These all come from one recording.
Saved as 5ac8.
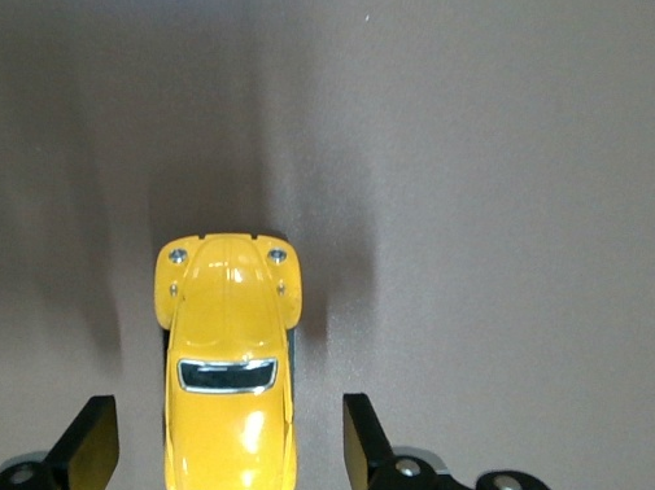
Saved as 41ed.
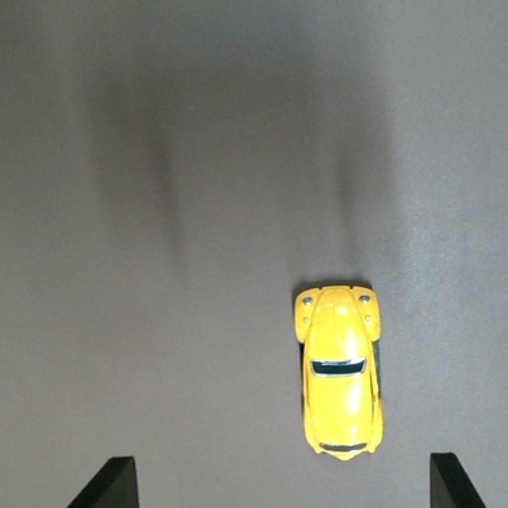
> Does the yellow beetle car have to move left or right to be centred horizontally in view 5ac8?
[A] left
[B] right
B
